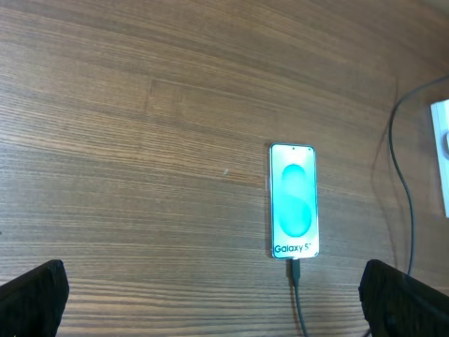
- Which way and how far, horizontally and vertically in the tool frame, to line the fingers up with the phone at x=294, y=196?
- right: 100 millimeters; down: 132 millimeters
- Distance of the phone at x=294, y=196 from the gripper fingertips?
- 314 millimeters
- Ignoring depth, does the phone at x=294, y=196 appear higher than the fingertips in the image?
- yes
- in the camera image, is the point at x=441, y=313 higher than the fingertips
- no
